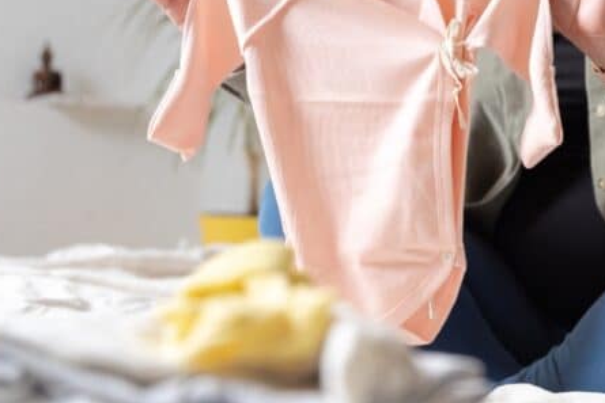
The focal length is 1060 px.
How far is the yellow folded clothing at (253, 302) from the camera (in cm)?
41.1
